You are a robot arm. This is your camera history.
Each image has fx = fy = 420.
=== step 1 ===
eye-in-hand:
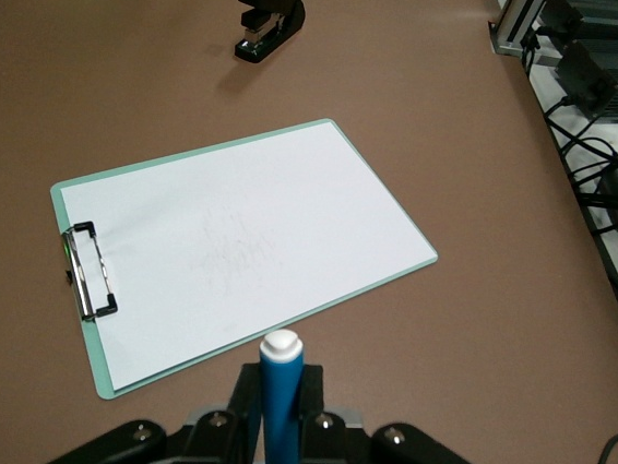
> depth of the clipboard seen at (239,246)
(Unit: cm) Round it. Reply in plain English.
38cm, roughly.
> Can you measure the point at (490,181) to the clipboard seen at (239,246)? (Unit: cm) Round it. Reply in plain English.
Roughly 30cm in a straight line.
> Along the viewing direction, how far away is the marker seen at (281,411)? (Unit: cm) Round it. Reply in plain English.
Maybe 15cm.
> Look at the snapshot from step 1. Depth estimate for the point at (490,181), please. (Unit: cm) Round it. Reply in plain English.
The depth is 48cm.
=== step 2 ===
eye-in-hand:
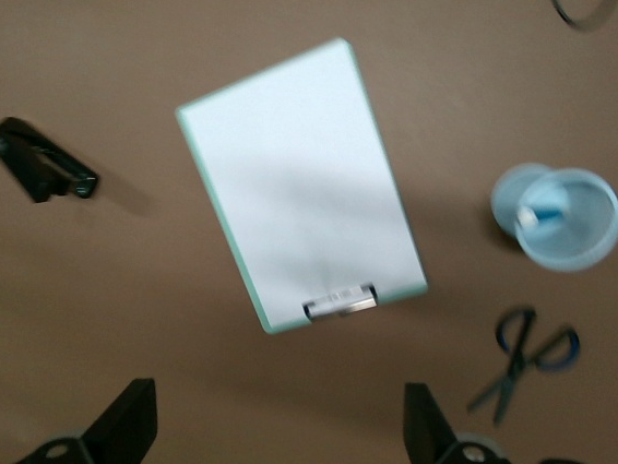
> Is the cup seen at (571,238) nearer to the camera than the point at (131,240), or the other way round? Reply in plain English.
It looks like the cup seen at (571,238) is nearer.
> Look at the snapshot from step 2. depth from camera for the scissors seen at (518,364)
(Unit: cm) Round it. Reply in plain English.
Maybe 52cm.
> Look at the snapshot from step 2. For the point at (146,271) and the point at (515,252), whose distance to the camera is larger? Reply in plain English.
The point at (146,271) is the farther one.
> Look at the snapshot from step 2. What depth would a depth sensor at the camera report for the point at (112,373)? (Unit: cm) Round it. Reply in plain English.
It's 62cm away.
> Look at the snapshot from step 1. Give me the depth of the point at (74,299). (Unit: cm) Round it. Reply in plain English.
Looks like 34cm.
